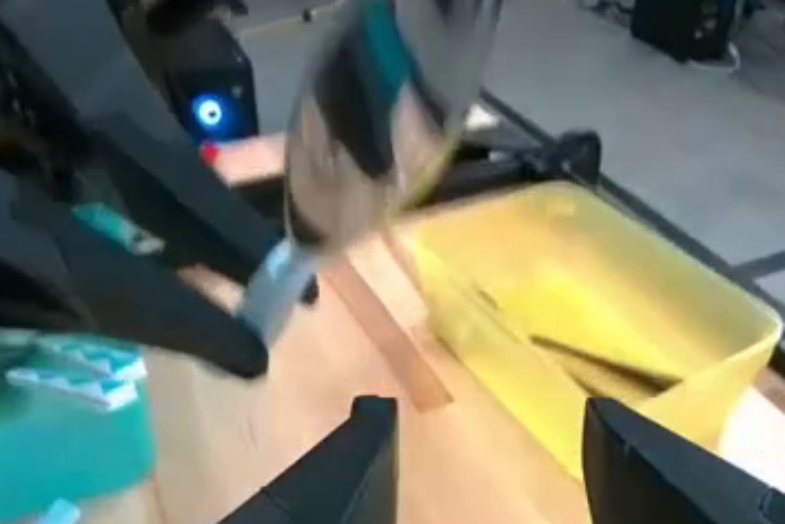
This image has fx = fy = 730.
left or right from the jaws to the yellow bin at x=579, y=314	right
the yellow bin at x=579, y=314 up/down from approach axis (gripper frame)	down by 11.5 cm
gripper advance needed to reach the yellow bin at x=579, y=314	35.5 cm
